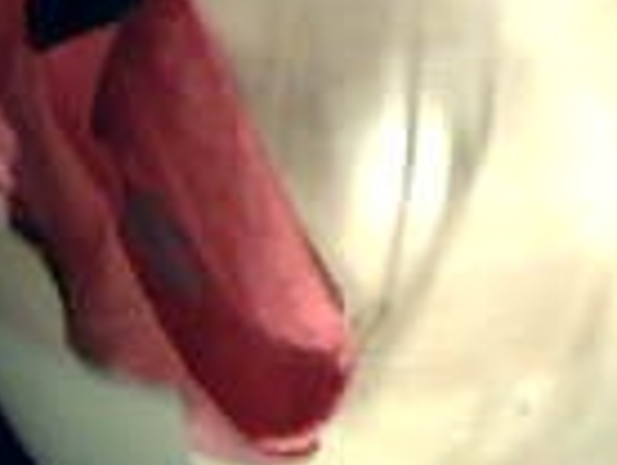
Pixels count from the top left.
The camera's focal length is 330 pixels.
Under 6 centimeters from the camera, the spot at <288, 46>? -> No
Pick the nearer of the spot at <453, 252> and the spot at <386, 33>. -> Should be the spot at <386, 33>.
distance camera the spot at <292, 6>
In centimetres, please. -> It's about 10.4 centimeters away.
